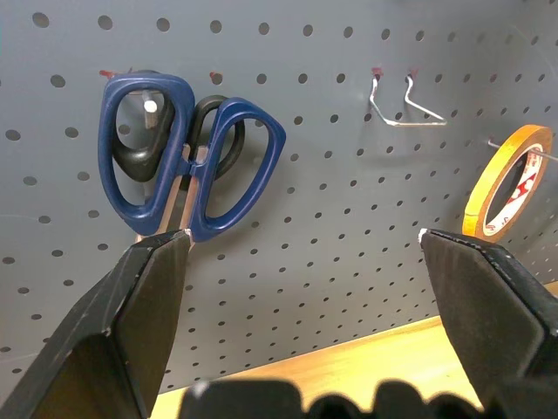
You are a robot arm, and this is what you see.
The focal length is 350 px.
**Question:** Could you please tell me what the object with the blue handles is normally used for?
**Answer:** Cutting things

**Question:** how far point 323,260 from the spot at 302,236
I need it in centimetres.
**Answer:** 4 centimeters

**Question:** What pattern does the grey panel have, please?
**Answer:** Rows of small round holes

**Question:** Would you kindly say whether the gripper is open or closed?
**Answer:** The gripper is open.

